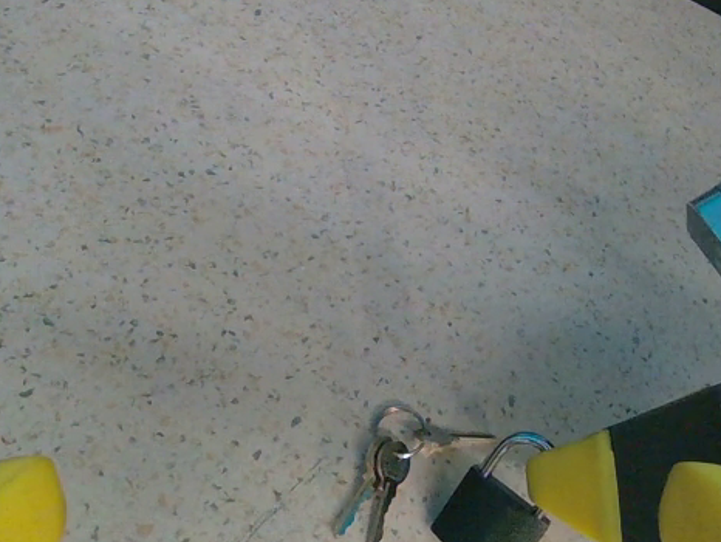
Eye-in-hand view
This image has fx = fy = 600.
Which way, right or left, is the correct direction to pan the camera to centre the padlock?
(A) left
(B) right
(B) right
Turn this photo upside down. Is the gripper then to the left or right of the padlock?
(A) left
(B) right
(B) right
